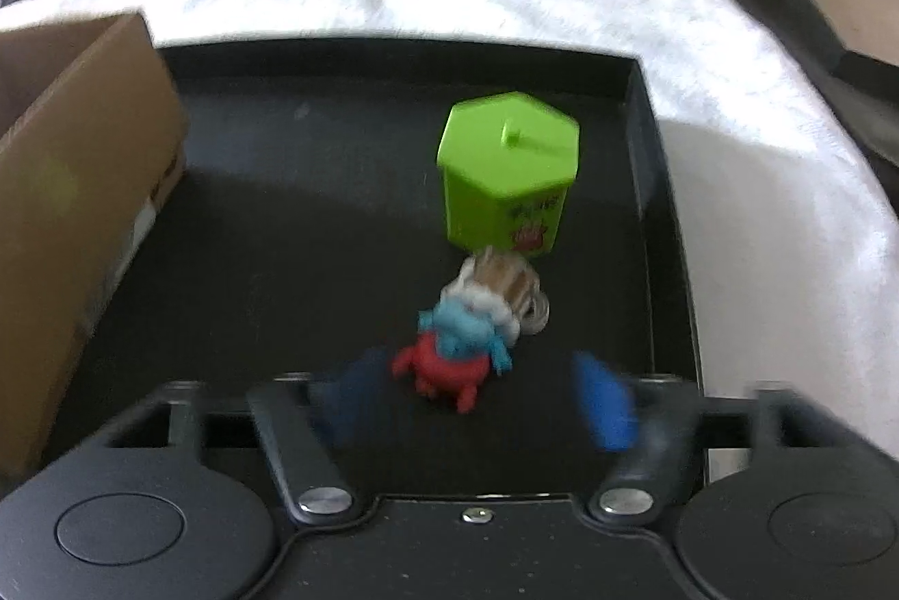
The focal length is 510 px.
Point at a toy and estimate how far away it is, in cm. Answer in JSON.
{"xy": [506, 155], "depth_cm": 17.2}
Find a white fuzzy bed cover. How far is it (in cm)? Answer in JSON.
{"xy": [811, 291], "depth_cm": 18.4}
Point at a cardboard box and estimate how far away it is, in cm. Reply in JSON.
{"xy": [50, 139], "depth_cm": 12.7}
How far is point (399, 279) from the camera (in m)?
0.191
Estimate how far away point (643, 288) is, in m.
0.191
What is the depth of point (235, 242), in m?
0.200
